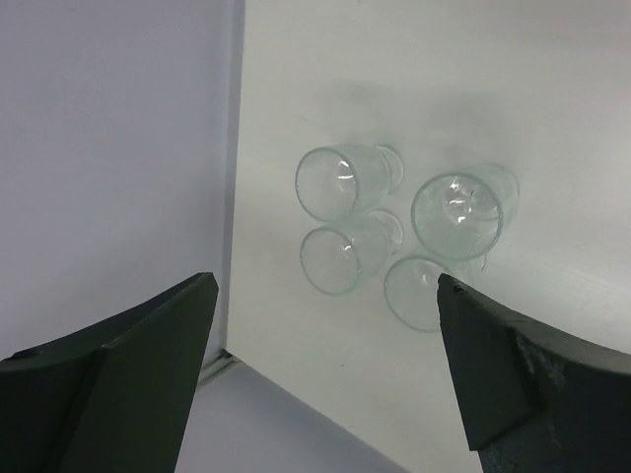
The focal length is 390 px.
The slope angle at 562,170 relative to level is 0 degrees.
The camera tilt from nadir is 39 degrees.
